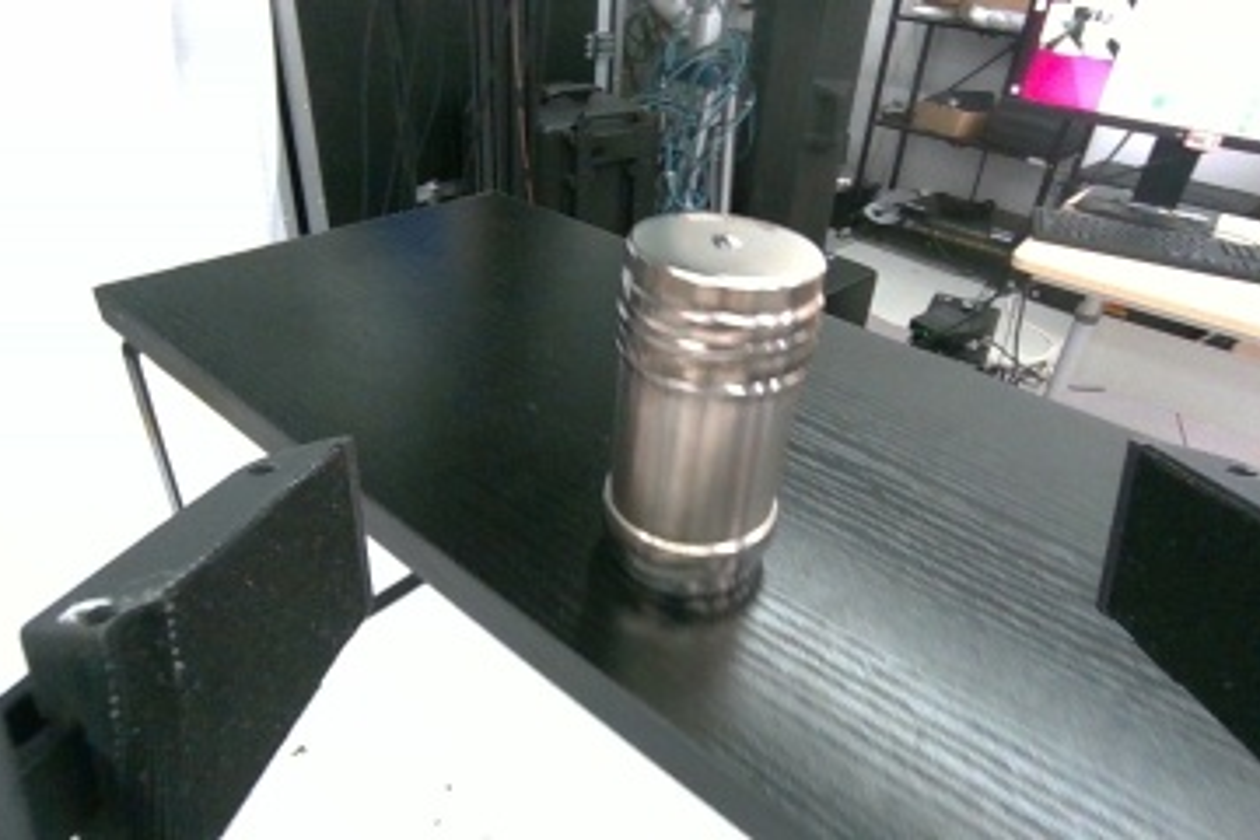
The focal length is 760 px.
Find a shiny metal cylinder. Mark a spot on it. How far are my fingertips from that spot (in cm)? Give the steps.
Where the fingertips would meet: pixel (720, 476), depth ~ 11.2 cm
Shiny metal cylinder: pixel (715, 411), depth ~ 15.0 cm
Forward = object depth - fingertip depth = 15.0 - 11.2 = 3.8 cm
Right of the fingertips ~ 0.2 cm
Down from the fingertips ~ -1.0 cm
Distance = sqrt(forward**2 + right**2 + down**2) = sqrt(3.8**2 + 0.2**2 + (-1.0)**2) = 3.9 cm
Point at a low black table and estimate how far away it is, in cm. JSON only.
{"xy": [446, 330], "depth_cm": 27.9}
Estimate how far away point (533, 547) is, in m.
0.188
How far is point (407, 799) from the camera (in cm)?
35.0
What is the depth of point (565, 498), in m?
0.205
